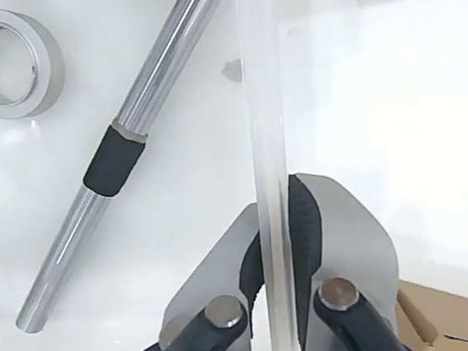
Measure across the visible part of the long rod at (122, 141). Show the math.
True size: about 2.0 cm
Opposite edges: (104, 132), (142, 151)
Size in the image = sqrt((142 - 104)^2 + (151 - 132)^2) = 42 px
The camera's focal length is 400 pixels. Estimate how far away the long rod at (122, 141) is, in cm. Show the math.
Distance = focal length * true size / size in the image = 400 * 2.0 / 42 = 19.0 cm
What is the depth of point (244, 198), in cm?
22.6
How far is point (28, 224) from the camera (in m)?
0.23
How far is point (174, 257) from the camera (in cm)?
23.5
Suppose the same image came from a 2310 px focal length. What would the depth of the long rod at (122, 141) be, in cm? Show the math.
Distance = focal length * true size / size in the image = 2310 * 2.0 / 42 = 110.0 cm
